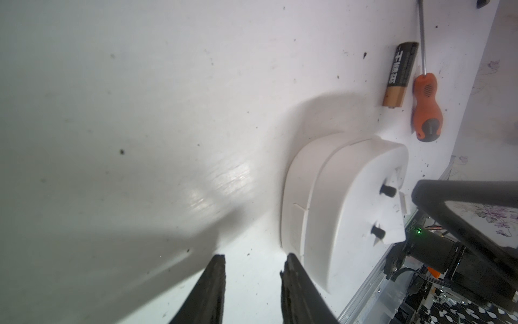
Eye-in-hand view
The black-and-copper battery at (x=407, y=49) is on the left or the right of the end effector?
right
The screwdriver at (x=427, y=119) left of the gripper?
No
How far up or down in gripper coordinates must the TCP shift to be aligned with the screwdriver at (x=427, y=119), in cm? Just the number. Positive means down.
-3
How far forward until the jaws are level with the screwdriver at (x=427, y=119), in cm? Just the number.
14
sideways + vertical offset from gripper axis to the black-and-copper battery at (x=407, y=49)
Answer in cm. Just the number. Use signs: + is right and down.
12, -10
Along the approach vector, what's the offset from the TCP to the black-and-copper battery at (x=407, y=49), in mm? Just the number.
107
